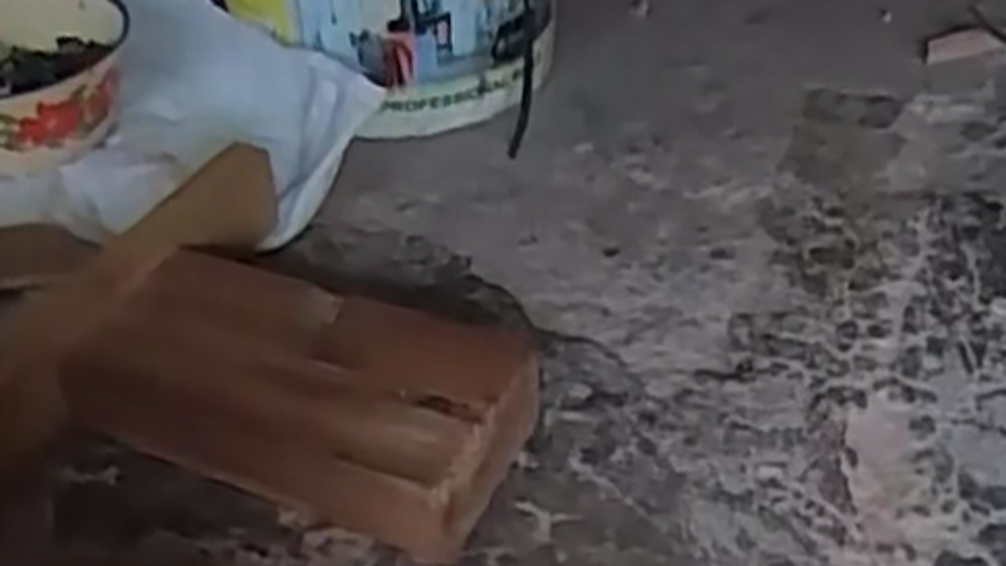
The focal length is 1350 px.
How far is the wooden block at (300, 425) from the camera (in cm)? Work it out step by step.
Endpoints: (121, 315), (510, 464)
Real size ≈ 23.5 cm
Size in the image = sqrt((510 - 121)^2 + (464 - 315)^2) = 417 px
Distance = focal length * real size / size in the image = 1350 * 23.5 / 417 = 76.1 cm
